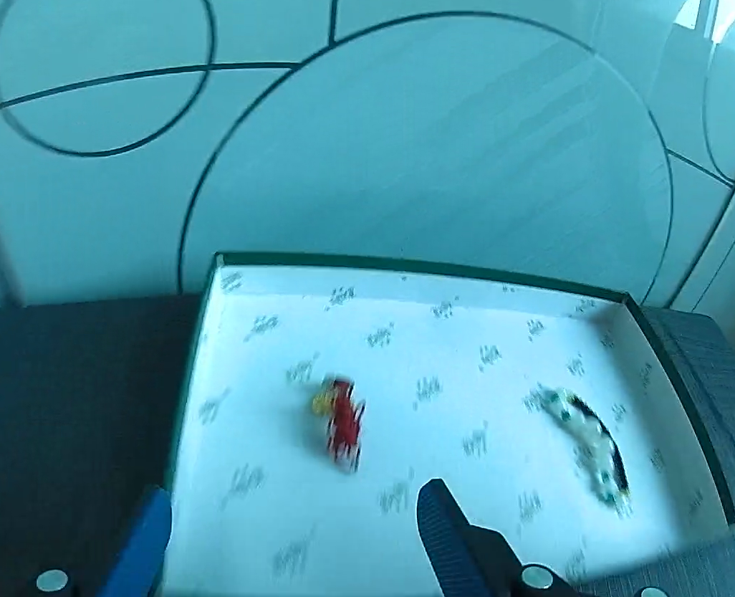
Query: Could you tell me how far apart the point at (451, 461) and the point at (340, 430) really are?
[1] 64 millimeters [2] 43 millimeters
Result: [1] 64 millimeters
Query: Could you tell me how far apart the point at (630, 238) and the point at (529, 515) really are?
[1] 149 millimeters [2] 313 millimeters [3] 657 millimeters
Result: [2] 313 millimeters
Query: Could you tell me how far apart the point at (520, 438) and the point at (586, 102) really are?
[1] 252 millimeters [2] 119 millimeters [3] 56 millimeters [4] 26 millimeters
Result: [1] 252 millimeters
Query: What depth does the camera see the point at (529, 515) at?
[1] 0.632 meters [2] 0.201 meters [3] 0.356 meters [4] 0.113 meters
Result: [2] 0.201 meters
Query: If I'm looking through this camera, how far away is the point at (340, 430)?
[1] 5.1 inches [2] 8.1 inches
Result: [2] 8.1 inches
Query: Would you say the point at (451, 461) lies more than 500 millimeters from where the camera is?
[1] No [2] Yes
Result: [1] No
